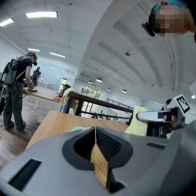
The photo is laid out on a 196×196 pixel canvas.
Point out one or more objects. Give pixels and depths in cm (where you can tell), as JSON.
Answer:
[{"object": "cloth", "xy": [137, 122], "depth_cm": 14.7}, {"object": "person", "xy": [16, 90]}]

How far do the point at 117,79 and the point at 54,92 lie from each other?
5674 millimetres

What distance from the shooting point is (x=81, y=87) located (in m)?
6.18

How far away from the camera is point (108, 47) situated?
2.47 metres

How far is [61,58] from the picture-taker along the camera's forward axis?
11.975ft

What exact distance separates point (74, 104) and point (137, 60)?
3.81m

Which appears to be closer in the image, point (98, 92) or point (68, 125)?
point (68, 125)

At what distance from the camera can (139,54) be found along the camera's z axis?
7.003 feet

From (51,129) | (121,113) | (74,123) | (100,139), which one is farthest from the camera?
(121,113)

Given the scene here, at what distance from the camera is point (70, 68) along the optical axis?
4.39m

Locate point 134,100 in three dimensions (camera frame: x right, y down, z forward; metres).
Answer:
(4.059, 0.264, 5.801)

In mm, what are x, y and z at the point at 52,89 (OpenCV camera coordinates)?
(-3515, -717, 3729)

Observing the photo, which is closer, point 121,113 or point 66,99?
point 66,99

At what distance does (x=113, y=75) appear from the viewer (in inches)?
202.61

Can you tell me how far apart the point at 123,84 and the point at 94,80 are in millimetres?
3334

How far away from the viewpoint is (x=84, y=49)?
9.902 ft

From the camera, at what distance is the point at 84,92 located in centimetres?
620.1

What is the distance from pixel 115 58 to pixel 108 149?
160.31 inches
